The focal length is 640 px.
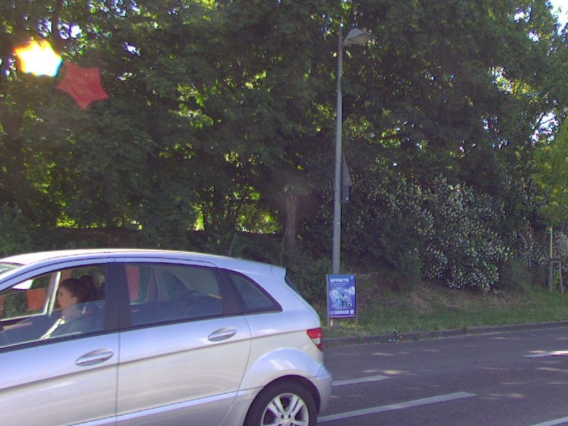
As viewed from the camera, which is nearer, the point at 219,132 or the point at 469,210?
the point at 219,132

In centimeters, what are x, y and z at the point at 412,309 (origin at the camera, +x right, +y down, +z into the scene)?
(348, 250, 1690)

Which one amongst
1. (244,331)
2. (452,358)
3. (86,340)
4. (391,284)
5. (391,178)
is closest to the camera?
(86,340)

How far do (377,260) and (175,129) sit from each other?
8455 millimetres

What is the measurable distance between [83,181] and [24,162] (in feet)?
17.9

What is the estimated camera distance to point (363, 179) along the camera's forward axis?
20.0m

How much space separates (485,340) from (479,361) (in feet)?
9.53

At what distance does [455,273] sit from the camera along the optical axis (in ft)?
64.5

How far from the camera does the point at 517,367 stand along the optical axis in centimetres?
917

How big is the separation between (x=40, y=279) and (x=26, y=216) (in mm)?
14410

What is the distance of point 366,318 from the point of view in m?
14.8

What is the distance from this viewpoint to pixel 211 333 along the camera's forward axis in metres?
4.56

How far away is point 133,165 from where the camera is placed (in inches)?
516

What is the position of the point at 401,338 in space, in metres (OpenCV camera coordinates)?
(2.45, 2.52, 12.99)

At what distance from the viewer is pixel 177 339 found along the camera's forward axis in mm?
4417

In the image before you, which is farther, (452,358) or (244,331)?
(452,358)

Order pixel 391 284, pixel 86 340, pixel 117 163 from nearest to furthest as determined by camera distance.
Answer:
pixel 86 340
pixel 117 163
pixel 391 284

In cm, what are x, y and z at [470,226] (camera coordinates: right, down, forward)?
(616, 41, 2057)

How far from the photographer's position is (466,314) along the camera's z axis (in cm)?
1669

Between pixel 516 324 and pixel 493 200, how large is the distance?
804cm

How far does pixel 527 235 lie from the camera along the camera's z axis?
2361cm

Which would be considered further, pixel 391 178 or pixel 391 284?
pixel 391 178

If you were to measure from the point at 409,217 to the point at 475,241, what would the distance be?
2.20 m
